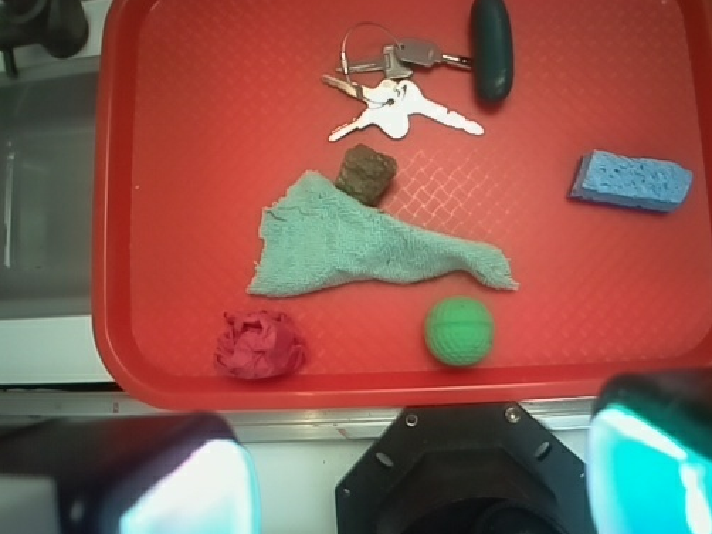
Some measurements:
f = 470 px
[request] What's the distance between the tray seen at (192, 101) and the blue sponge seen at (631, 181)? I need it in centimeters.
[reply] 32.0 cm
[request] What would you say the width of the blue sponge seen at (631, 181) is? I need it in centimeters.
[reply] 3.5 cm
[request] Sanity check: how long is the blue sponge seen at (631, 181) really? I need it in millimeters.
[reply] 80 mm
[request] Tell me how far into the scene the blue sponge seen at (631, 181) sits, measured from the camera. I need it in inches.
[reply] 12.6 in
